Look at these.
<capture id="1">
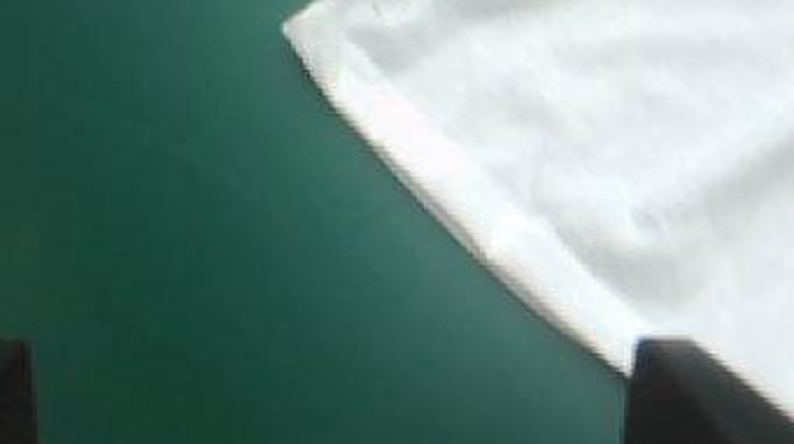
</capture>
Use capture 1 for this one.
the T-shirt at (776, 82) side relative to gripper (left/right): Right
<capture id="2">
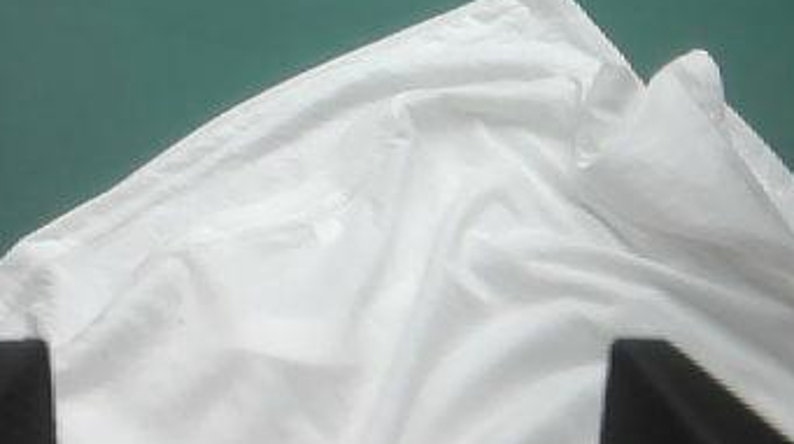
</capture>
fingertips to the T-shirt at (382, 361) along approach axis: 36.8cm
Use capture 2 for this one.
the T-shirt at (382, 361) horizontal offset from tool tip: Right 2.9cm
